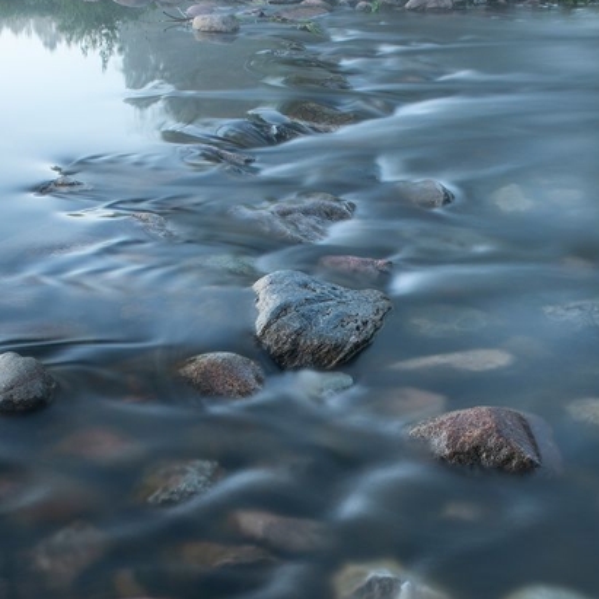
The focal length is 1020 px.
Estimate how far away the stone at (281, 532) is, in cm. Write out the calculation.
Endpoints: (233, 524), (332, 542)
Actual size ≈ 35.3 cm
Size in pixels = √((332 − 233)² + (542 − 524)²) = 101 px
Depth = focal length × actual size / size in pixels = 1020 × 35.3 / 101 = 356.5 cm
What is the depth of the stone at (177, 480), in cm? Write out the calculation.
Endpoints: (143, 491), (222, 473)
Actual size ≈ 31.0 cm
Size in pixels = √((222 − 143)² + (491 − 473)²) = 81 px
Depth = focal length × actual size / size in pixels = 1020 × 31.0 / 81 = 390.4 cm
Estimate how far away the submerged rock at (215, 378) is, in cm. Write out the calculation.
Endpoints: (178, 374), (264, 374)
Actual size ≈ 38.2 cm
Size in pixels = 264 − 178 = 86 px
Depth = focal length × actual size / size in pixels = 1020 × 38.2 / 86 = 453.1 cm
